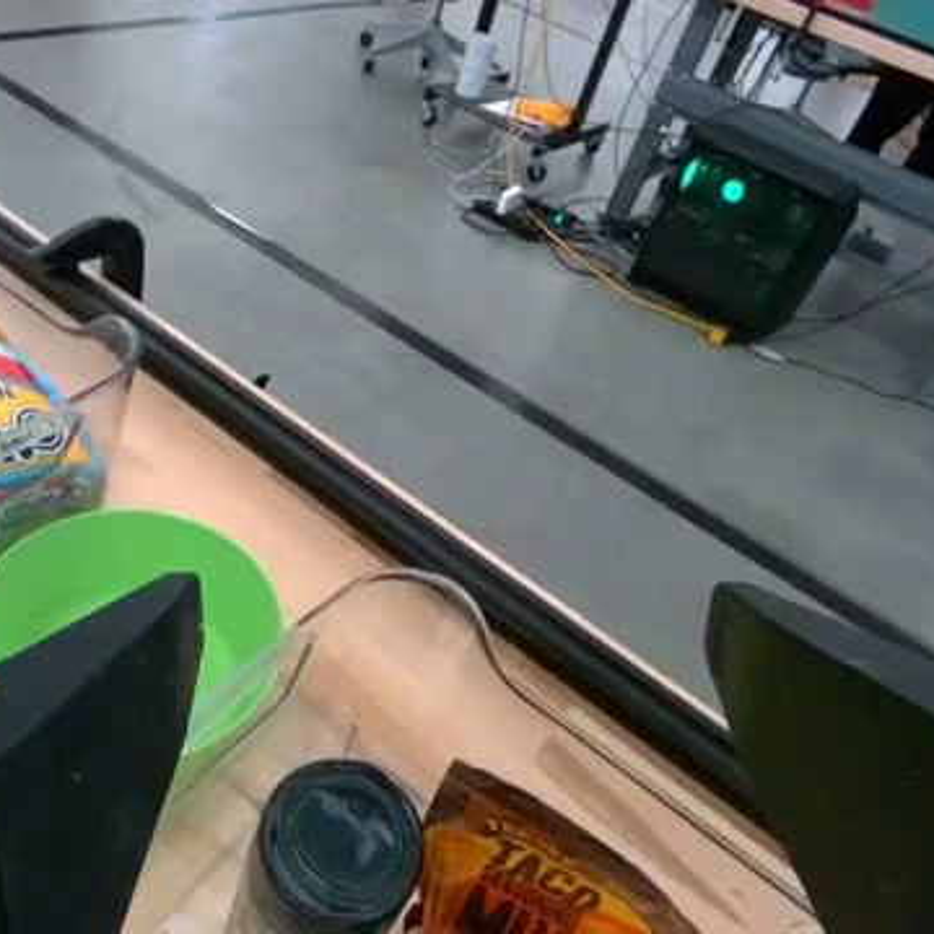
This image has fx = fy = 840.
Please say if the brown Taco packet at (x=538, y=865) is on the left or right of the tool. right
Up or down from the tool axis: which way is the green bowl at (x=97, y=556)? down
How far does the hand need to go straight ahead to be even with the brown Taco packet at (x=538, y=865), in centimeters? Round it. 10
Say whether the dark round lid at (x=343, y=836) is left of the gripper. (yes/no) yes
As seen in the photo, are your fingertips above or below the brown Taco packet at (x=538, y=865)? above
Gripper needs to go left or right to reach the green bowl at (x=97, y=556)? left
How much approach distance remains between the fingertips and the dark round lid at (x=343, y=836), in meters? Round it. 0.08
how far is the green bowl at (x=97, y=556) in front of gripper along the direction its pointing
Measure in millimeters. 234
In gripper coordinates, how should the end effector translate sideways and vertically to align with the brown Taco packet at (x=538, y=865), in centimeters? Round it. 4 to the right and 14 down
